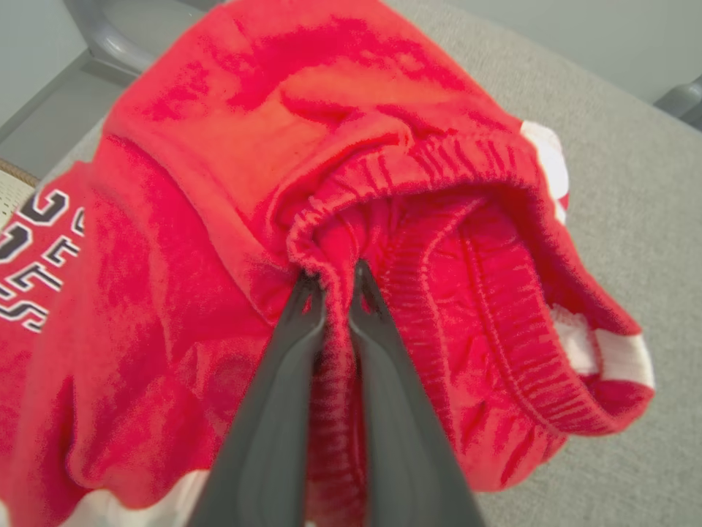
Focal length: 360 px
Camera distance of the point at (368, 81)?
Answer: 5.3 inches
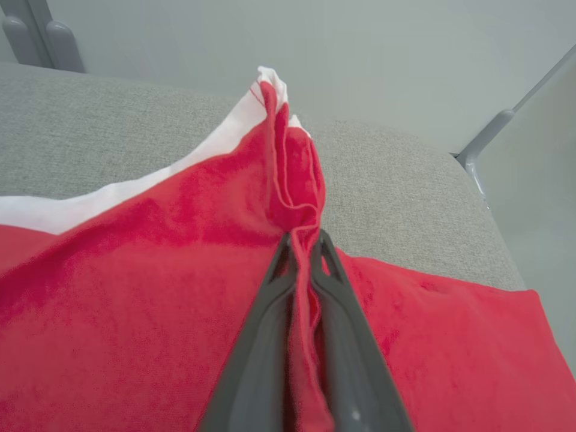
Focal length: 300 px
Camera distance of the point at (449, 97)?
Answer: 25.9 inches
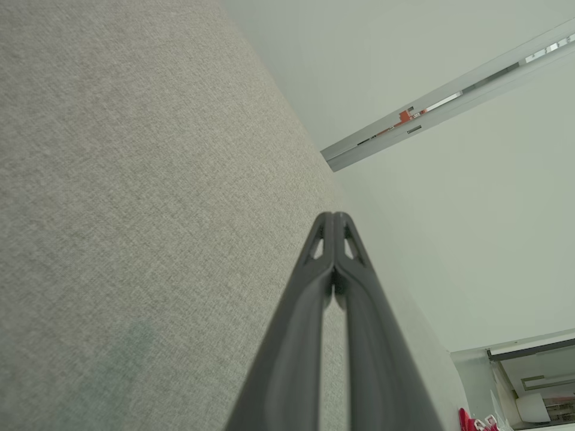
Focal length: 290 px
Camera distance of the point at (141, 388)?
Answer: 5.7 inches
